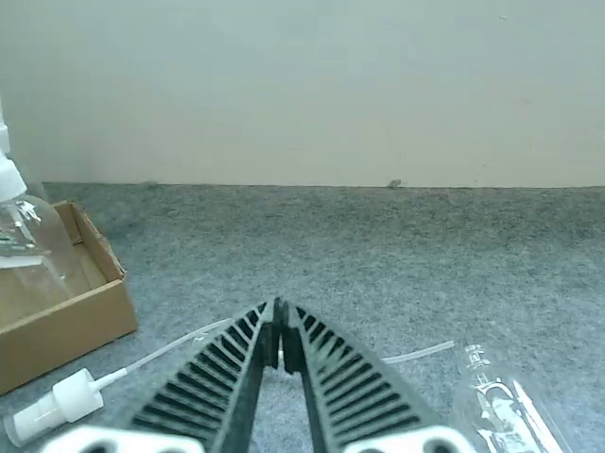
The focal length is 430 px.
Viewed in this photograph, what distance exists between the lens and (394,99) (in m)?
0.396

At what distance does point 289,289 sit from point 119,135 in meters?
0.285

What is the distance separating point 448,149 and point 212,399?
1.239 ft

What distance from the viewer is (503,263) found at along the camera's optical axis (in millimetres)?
320

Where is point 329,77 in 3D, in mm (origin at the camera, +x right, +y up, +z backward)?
(15, 138, -395)

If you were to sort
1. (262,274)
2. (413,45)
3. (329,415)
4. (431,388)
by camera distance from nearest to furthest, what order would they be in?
1. (329,415)
2. (431,388)
3. (262,274)
4. (413,45)

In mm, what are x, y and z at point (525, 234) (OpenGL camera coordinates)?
(172, -6, -349)

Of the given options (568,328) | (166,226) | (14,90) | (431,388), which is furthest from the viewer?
(14,90)

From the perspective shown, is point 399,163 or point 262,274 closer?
point 262,274

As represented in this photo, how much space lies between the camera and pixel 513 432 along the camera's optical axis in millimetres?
209

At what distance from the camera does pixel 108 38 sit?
0.410 m

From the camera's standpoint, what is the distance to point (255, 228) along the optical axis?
386 mm

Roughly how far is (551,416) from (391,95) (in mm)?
286

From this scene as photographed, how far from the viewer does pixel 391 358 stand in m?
0.252

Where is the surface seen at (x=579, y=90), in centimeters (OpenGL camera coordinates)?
(22.9, 11.8, -36.6)

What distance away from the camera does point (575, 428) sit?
0.208 metres

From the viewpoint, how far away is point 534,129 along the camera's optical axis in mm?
389

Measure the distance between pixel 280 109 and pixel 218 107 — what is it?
0.207ft

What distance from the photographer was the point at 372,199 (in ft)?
1.359

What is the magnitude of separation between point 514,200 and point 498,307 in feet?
0.491

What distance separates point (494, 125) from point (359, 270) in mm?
195

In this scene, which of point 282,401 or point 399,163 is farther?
point 399,163

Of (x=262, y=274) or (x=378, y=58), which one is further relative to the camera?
(x=378, y=58)
